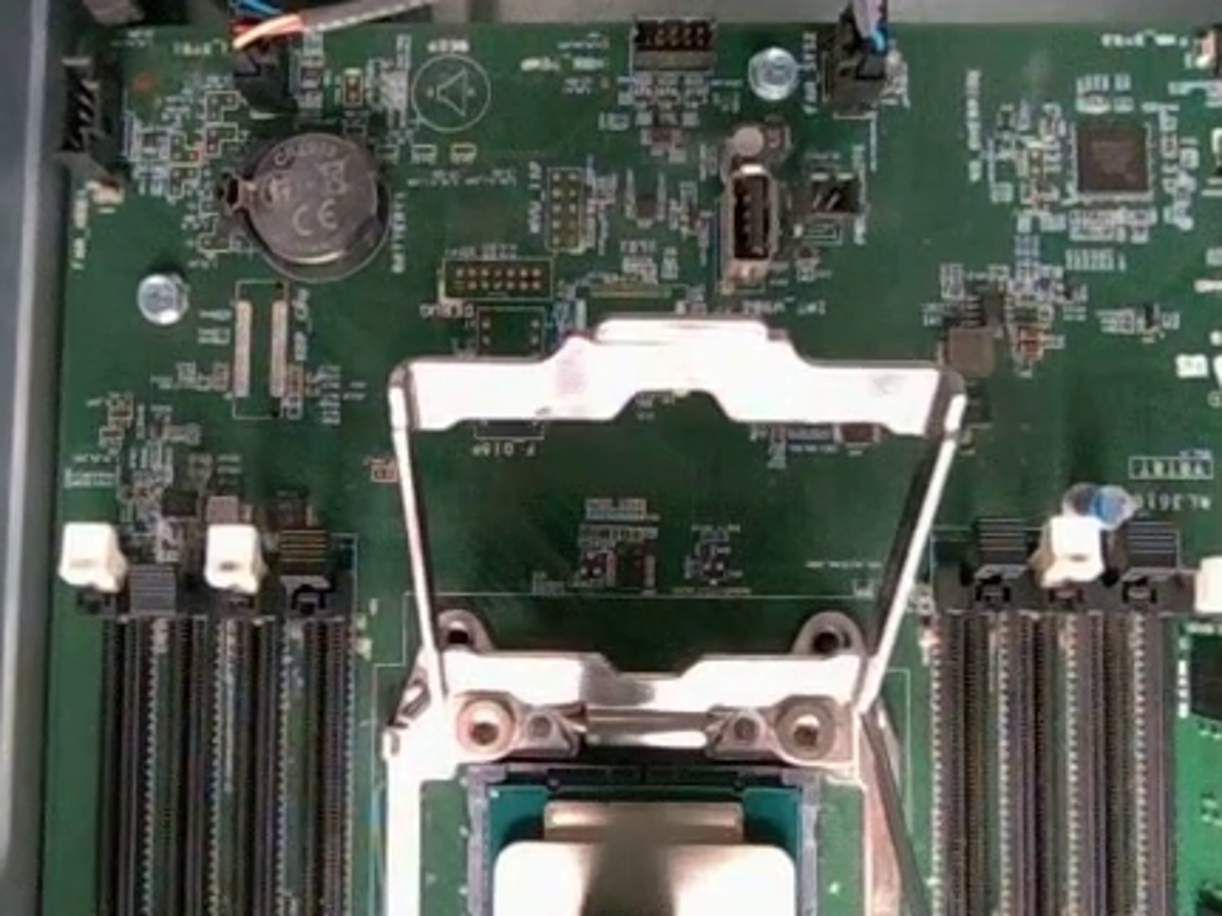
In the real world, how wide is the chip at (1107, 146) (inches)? 0.4 in.
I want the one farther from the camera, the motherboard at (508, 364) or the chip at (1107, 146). The chip.
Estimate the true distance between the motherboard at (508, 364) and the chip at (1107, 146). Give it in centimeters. 11.3 cm.
